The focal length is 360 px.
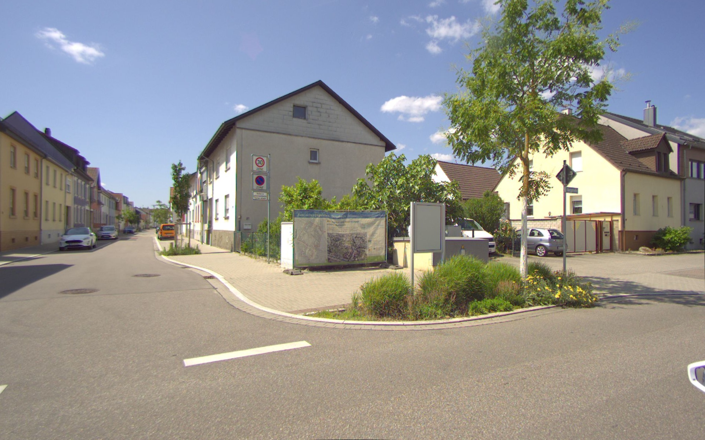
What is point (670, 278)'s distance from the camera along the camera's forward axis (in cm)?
1158

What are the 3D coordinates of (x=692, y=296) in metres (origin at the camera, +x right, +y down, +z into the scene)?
(7.87, 1.67, 8.44)

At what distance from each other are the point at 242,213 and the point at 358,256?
1085cm

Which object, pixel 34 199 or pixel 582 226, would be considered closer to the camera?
pixel 582 226

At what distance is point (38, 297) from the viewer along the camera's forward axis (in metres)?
7.58

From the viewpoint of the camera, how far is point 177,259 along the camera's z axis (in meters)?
16.4

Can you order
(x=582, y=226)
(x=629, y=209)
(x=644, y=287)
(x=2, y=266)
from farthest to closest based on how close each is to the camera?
(x=629, y=209) > (x=582, y=226) > (x=2, y=266) > (x=644, y=287)

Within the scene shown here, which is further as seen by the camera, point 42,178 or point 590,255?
point 42,178

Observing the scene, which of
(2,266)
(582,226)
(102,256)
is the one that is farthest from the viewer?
(582,226)

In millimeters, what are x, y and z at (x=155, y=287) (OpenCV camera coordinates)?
(-4990, 1550, 9010)

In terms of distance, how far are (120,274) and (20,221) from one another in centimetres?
2057

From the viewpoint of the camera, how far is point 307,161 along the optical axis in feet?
75.3

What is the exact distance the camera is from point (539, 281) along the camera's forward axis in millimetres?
8087

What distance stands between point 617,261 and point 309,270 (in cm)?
1353

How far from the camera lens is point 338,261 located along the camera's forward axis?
1224cm

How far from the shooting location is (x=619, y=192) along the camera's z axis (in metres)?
23.2

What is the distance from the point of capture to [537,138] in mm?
9670

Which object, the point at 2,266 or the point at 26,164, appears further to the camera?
the point at 26,164

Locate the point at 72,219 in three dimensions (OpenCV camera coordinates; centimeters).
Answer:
(-3150, -32, 4031)

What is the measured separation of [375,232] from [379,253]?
2.50 feet

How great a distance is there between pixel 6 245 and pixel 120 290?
67.6ft

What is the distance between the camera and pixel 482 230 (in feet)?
58.4

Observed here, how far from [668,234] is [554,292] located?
75.1 feet
